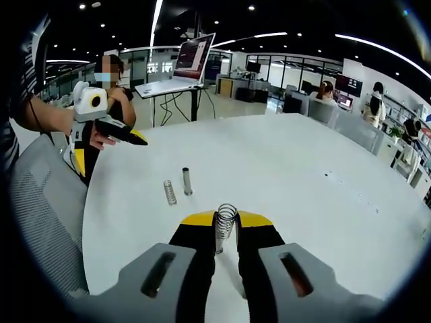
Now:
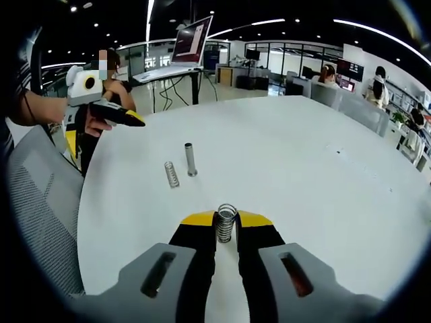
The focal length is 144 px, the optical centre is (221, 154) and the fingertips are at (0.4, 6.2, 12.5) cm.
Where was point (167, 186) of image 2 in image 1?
[165, 202]
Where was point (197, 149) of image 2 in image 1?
[194, 169]
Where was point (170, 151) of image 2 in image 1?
[169, 168]
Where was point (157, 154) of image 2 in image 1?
[156, 170]
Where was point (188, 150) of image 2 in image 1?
[185, 174]
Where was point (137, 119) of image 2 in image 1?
[140, 138]
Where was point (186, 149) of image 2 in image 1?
[184, 173]
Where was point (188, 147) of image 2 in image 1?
[185, 171]
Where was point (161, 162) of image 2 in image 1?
[160, 180]
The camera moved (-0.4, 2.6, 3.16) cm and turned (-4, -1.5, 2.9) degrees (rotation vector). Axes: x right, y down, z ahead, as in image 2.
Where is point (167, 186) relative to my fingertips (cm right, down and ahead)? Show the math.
Same point in image 1: (165, 202)
Lens distortion: small
With the camera's turn undone = (165, 202) rotated by (4, 1.5, -2.9) degrees = (173, 193)
Parallax in y = 193 − 186 = 7 px, too small to triangulate
Depth by eye ≈ 21.0 cm
Right of the camera ≈ -8.5 cm
Down from the camera ≈ 4.9 cm
From the fingertips = (right, down, depth) − fingertips = (-8.5, 4.9, 21.0) − (0.4, 6.2, 12.5) = (-8.9, -1.3, 8.5) cm
Would the fingertips close on that exact spot? no
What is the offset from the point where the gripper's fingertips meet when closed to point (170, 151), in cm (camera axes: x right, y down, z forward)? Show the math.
Same point in image 1: (169, 168)
Lens distortion: too large to triangulate
Depth by eye ≈ 29.4 cm
Right of the camera ≈ -11.1 cm
Down from the camera ≈ -0.8 cm
From the fingertips = (right, down, depth) − fingertips = (-11.1, -0.8, 29.4) − (0.4, 6.2, 12.5) = (-11.5, -7.0, 16.9) cm
Would the fingertips close on that exact spot? no
